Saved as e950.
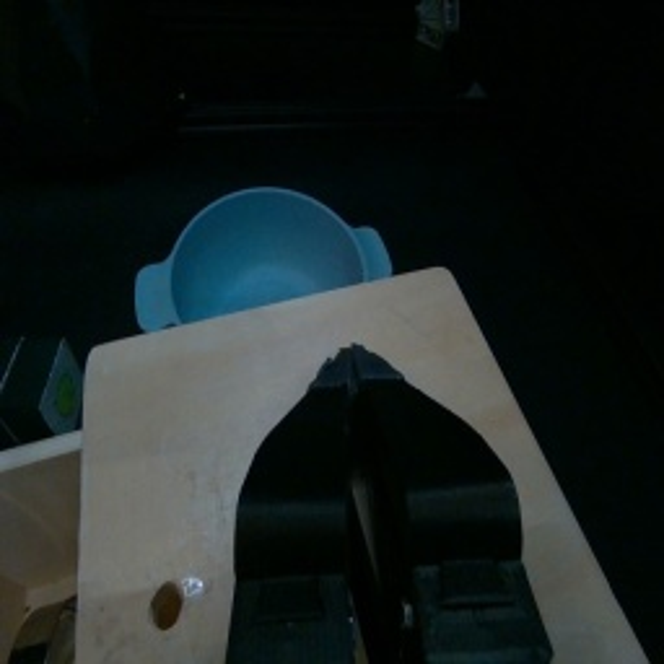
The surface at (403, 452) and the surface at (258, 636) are 38 mm apart.
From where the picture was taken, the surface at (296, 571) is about 71 mm away.
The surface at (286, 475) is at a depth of 78 mm.
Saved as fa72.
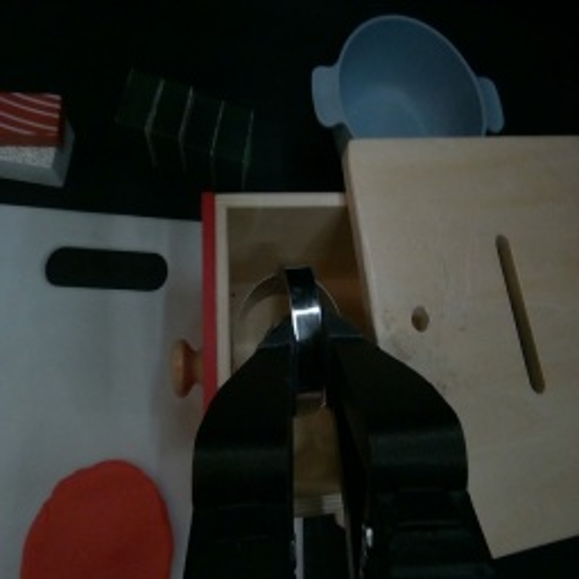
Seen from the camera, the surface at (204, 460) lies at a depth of 71 mm.
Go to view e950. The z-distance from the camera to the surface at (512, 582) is 69 mm.
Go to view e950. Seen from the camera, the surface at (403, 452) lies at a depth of 84 mm.
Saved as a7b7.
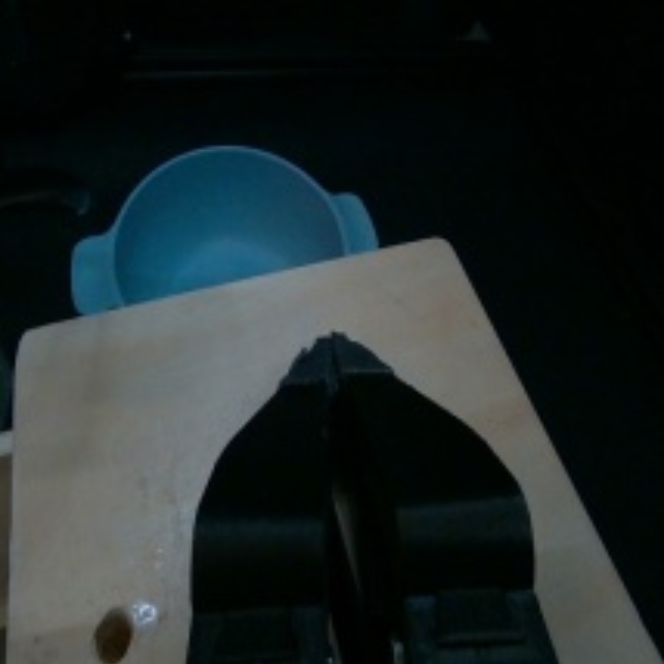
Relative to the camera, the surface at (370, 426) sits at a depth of 96 mm.
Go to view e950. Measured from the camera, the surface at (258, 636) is 65 mm away.
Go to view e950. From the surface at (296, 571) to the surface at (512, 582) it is 37 mm.
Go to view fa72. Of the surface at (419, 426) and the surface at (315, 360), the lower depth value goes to the surface at (419, 426).
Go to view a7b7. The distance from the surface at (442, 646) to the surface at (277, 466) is 33 mm.
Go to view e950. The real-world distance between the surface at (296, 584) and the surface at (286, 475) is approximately 15 mm.
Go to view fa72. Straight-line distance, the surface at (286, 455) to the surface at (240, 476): 10 mm.
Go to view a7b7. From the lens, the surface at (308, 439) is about 92 mm away.
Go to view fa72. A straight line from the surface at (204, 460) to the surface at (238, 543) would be 13 mm long.
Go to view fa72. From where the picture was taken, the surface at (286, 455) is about 70 mm away.
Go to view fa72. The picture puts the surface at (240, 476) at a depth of 70 mm.
